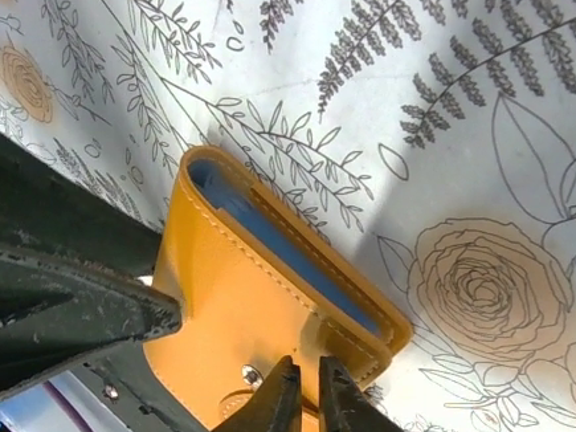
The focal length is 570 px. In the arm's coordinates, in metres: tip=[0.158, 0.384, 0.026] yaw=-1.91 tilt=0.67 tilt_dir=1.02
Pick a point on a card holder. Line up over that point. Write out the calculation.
Card holder: pixel (270, 290)
Where the gripper would land: (318, 358)
Offset right in the picture ≈ -0.015 m
Offset up in the picture ≈ 0.015 m
Picture right, in the arm's axes = (cos(yaw), sin(yaw)) = (cos(-1.91), sin(-1.91)) = (-0.333, -0.943)
Picture up, in the arm's axes = (-sin(yaw), cos(yaw)) = (0.943, -0.333)
Move = offset right · picture right + offset up · picture up = -0.015 · (-0.333, -0.943) + 0.015 · (0.943, -0.333) = (0.019, 0.009) m
New position = tip + move = (0.158, 0.384) + (0.019, 0.009) = (0.177, 0.393) m
Length of the move = √(0.019² + 0.009²) = 0.021 m
Lined up before moving (within 0.02 m)? 0.021 ≥ 0.02, so no
